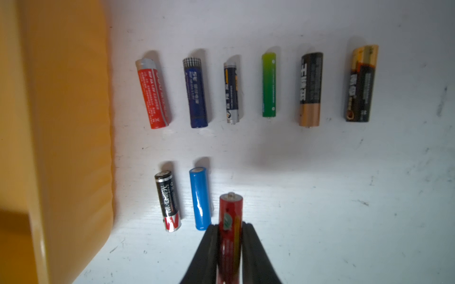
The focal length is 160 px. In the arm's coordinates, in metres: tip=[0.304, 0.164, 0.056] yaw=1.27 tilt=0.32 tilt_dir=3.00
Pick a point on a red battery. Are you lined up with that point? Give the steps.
Red battery: pixel (231, 211)
Going straight down, the gripper lands at: (227, 231)
Offset right in the picture ≈ 0.002 m
Offset up in the picture ≈ 0.020 m
Picture right, in the arm's axes = (cos(yaw), sin(yaw)) = (cos(1.27), sin(1.27)) = (0.296, 0.955)
Picture up, in the arm's axes = (-sin(yaw), cos(yaw)) = (-0.955, 0.296)
Move = offset right × picture right + offset up × picture up = 0.002 × (0.296, 0.955) + 0.020 × (-0.955, 0.296) = (-0.019, 0.008) m
New position = tip + move = (0.304, 0.164) + (-0.019, 0.008) = (0.285, 0.172) m
Length of the move = √((-0.019)² + 0.008²) = 0.021 m
Lined up (within 0.02 m)? 0.021 ≥ 0.02, so no
